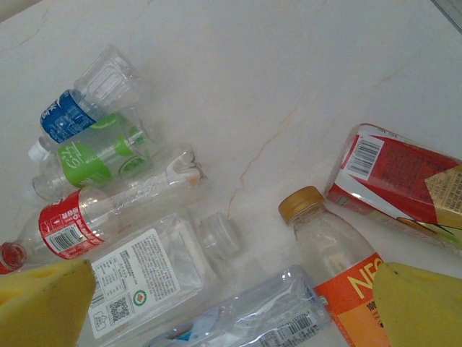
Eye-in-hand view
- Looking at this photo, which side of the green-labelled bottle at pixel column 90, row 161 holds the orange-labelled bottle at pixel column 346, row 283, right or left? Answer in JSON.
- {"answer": "right"}
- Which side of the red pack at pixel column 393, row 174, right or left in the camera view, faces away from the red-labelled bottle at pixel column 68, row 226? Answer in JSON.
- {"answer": "right"}
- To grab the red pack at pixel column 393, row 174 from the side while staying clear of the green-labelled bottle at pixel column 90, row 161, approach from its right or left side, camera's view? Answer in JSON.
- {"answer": "right"}
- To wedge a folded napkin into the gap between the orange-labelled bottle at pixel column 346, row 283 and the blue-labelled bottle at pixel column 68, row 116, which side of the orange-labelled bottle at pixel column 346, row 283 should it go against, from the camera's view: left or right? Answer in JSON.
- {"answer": "left"}
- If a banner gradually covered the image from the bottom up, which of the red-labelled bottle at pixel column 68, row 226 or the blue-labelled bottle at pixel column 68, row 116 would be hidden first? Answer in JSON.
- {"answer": "the red-labelled bottle"}
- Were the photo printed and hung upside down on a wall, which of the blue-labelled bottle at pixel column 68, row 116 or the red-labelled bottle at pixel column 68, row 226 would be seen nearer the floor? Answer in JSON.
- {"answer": "the blue-labelled bottle"}
